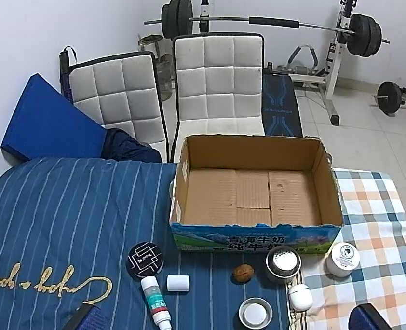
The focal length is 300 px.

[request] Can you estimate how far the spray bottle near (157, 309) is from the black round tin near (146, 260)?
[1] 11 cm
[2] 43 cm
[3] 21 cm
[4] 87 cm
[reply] [1]
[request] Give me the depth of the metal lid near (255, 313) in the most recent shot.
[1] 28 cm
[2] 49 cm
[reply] [2]
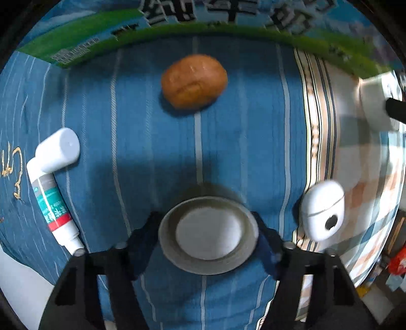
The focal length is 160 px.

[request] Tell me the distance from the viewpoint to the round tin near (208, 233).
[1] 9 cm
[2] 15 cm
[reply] [1]
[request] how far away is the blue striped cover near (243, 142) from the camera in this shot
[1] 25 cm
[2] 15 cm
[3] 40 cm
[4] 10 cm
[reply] [4]
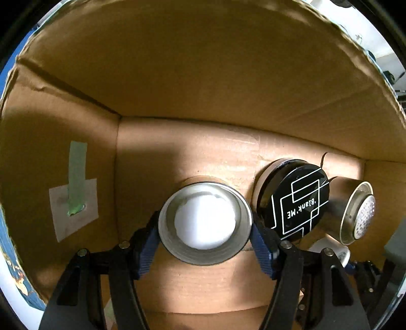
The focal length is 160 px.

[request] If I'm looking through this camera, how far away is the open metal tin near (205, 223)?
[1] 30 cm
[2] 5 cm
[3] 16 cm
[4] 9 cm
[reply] [4]
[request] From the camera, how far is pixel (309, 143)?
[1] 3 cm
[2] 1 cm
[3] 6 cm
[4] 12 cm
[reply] [4]
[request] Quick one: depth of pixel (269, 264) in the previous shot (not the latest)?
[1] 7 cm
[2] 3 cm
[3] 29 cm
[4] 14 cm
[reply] [1]
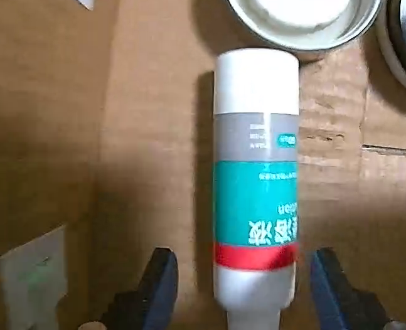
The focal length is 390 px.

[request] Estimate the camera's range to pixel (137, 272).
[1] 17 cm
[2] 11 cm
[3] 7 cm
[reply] [1]
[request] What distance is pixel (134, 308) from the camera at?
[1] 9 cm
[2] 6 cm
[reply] [1]
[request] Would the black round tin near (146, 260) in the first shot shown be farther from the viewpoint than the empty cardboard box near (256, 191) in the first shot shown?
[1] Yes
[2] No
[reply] [2]
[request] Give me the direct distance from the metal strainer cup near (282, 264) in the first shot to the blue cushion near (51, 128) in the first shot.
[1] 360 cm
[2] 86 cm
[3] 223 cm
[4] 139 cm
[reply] [2]
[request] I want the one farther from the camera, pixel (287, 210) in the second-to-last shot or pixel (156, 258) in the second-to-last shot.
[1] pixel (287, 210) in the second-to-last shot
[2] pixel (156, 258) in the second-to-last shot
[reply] [2]
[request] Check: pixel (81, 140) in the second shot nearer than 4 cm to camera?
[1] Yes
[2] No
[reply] [2]
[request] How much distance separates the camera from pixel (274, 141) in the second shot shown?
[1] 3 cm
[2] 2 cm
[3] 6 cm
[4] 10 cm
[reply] [4]
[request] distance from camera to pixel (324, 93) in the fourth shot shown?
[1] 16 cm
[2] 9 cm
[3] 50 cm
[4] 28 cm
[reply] [1]
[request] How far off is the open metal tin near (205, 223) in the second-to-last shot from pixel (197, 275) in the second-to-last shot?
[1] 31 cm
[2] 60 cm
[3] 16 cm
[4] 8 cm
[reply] [4]
